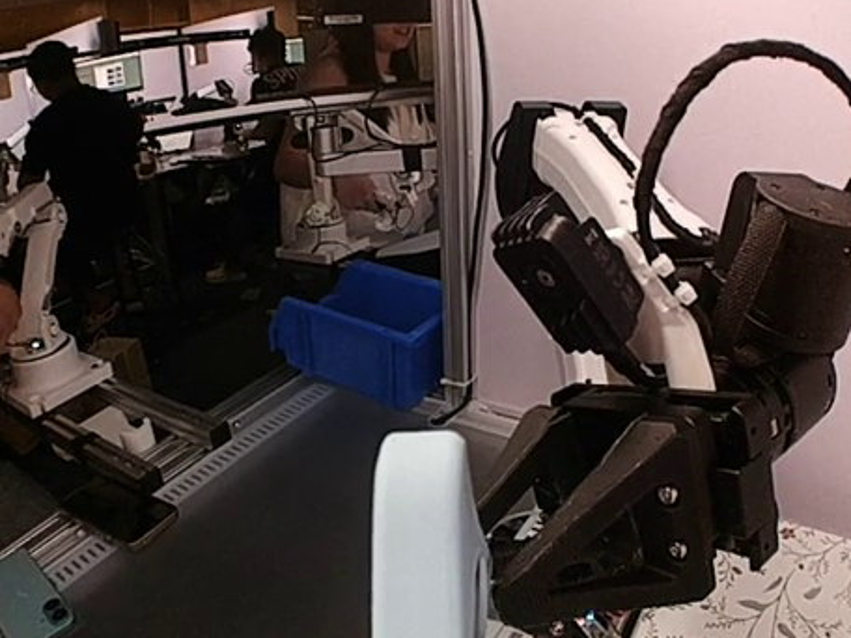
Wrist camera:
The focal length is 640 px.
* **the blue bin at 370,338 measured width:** 22.0 centimeters
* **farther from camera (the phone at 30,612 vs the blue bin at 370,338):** The blue bin
